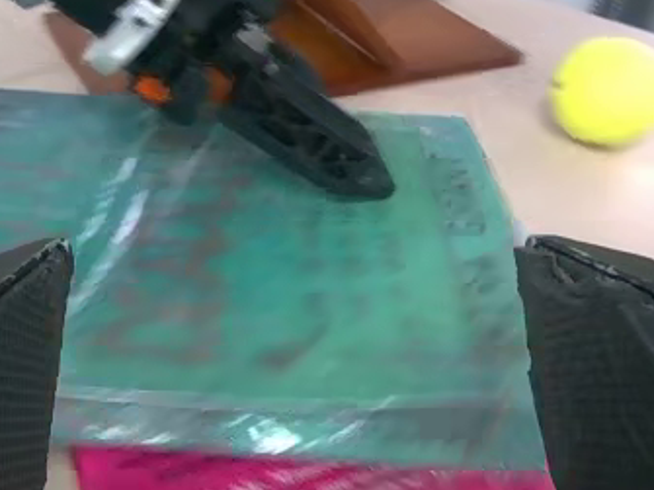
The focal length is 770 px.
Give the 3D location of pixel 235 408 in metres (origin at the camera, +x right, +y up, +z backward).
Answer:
(-0.024, -0.042, -0.202)

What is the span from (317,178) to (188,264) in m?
0.06

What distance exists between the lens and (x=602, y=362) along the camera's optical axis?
0.272ft

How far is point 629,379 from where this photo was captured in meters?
0.08

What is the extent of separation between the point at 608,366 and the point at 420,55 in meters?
0.43

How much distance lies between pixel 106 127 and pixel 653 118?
0.29 metres

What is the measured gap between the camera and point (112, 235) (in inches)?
9.87

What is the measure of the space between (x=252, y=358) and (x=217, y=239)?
5.4 cm

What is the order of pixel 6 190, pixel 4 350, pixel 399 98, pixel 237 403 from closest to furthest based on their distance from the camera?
pixel 4 350
pixel 237 403
pixel 6 190
pixel 399 98

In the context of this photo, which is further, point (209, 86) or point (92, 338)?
point (209, 86)

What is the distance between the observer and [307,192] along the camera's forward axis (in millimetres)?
283

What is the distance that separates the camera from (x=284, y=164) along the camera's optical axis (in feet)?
0.94

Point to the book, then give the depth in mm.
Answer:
(192, 289), 236 mm

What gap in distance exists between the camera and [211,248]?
0.25 metres

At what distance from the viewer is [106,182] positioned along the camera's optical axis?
0.27 meters

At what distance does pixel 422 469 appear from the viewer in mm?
229

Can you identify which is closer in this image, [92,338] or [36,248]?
[36,248]

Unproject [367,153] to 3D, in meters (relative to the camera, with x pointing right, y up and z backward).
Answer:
(0.015, 0.034, -0.286)
